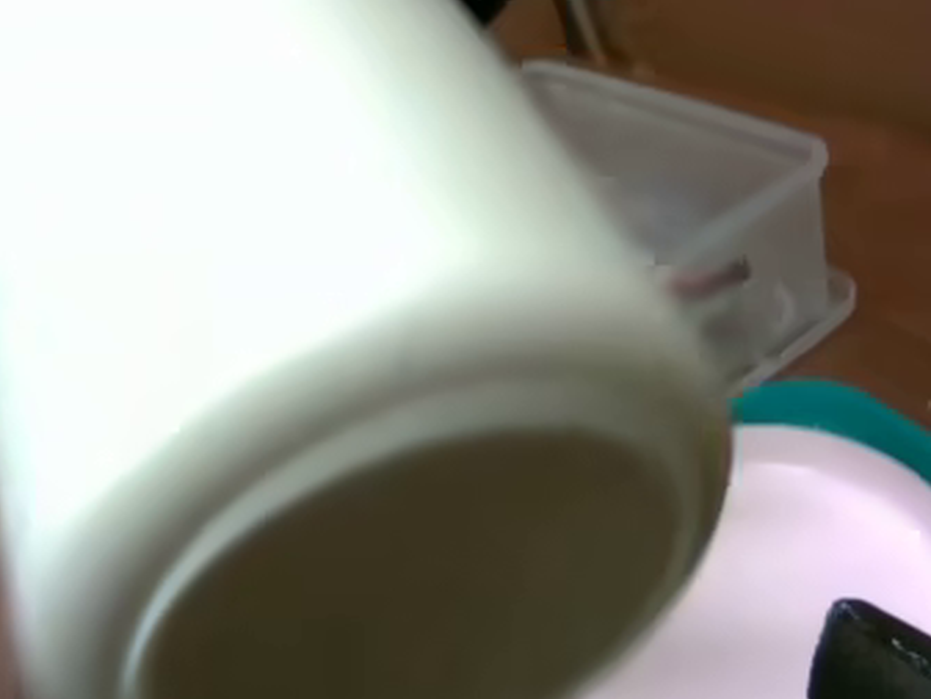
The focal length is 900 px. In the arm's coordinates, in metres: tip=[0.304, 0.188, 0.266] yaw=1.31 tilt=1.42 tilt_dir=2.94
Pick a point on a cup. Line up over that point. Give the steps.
Cup: pixel (310, 379)
Spot straight below the gripper: (380, 645)
Error right in the picture ~ 0.012 m (measured parallel to the ground, though from here the point appears left of the landing spot)
Error up in the picture ~ -0.014 m (measured parallel to the ground, though from here the point appears above the landing spot)
Picture right, in the arm's axes = (cos(yaw), sin(yaw)) = (cos(1.31), sin(1.31)) = (0.258, 0.966)
Picture up, in the arm's axes = (-sin(yaw), cos(yaw)) = (-0.966, 0.258)
Move = error right * picture right + error up * picture up = 0.012 * (0.258, 0.966) + (-0.014) * (-0.966, 0.258) = (0.017, 0.008) m
Goal = tip + move = (0.304, 0.188) + (0.017, 0.008) = (0.321, 0.196) m
Distance to move = sqrt(0.017**2 + 0.008**2) = 0.019 m
Lined up before moving (within 0.02 m)? 0.019 < 0.02, so yes
